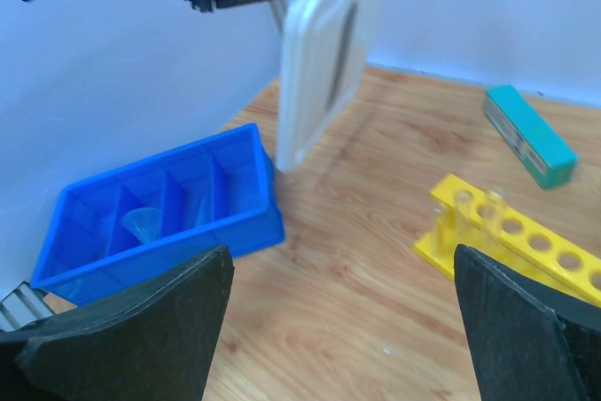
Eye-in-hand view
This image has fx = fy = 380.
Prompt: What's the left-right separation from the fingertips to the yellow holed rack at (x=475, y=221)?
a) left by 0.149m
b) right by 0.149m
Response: b)

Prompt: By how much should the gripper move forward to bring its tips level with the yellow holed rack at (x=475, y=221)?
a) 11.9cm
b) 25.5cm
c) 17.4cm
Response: c)

